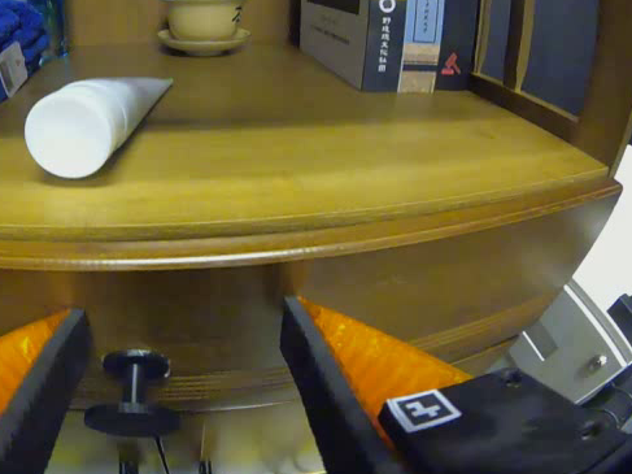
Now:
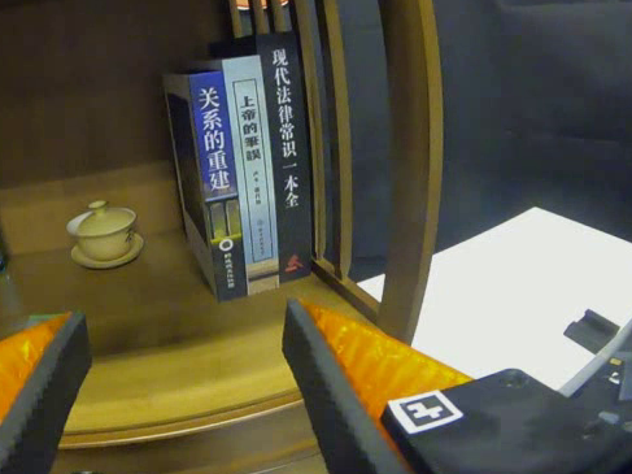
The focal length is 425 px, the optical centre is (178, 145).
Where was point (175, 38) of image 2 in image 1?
out of view
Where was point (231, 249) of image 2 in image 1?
[392, 13]
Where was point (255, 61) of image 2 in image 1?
out of view
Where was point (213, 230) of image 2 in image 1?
out of view
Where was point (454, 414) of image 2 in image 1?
on the gripper
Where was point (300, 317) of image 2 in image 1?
on the gripper
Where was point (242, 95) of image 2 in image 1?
out of view
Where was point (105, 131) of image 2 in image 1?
out of view
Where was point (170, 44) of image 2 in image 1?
out of view
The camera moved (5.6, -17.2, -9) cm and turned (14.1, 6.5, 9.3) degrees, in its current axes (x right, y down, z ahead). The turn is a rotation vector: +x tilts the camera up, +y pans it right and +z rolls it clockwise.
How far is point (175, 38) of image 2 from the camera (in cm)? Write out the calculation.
Same point in image 1: out of view, so can't triangulate
Depth by eye ≈ 56.7 cm
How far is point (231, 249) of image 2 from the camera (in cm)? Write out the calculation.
Same point in image 1: (392, 13)
Lens distortion: too large to triangulate
Depth by eye ≈ 39.3 cm
